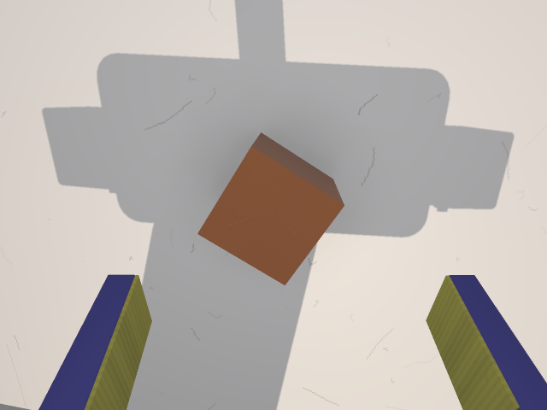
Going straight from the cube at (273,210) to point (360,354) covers 12.5 centimeters.
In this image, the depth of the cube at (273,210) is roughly 14.7 centimeters.
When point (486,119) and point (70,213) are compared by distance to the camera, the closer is point (486,119).
